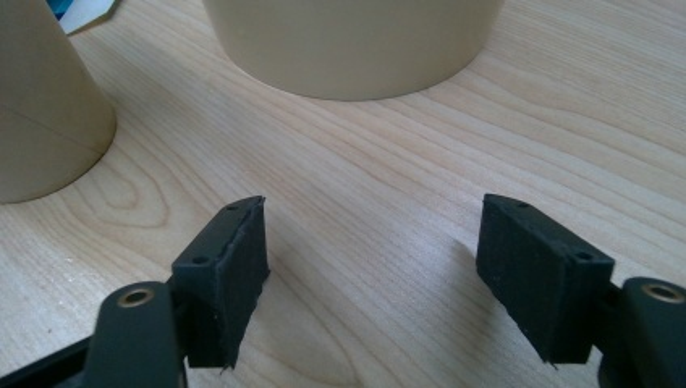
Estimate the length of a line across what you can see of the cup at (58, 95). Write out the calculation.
Real span: about 5.3 cm
Opposite edges: (58, 25), (58, 189)
Apparent span = 189 - 25 = 164 px
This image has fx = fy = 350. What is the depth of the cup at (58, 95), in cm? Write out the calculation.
Distance = focal length * real span / apparent span = 350 * 5.3 / 164 = 11.3 cm
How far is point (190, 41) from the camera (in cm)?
16.0
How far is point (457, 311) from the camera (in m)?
0.10
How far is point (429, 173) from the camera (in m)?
0.12
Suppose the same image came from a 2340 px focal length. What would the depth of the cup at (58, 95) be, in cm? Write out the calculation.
Distance = focal length * real span / apparent span = 2340 * 5.3 / 164 = 75.6 cm
